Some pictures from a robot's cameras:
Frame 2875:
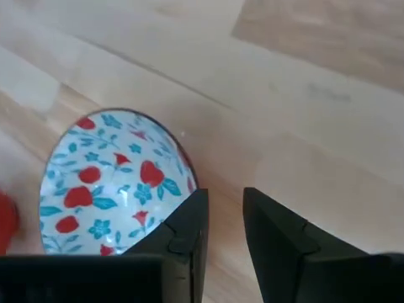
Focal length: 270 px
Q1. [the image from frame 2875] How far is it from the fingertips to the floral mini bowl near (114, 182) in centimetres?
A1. 11.1

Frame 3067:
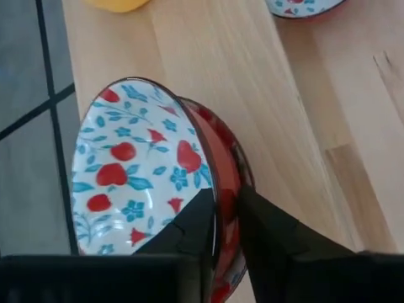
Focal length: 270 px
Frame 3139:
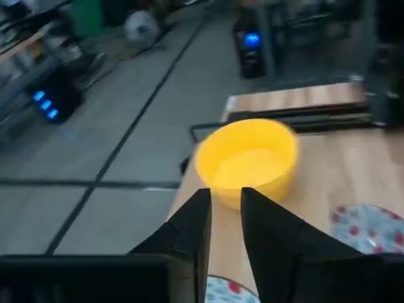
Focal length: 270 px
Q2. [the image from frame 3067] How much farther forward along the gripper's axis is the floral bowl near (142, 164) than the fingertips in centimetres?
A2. 5.2

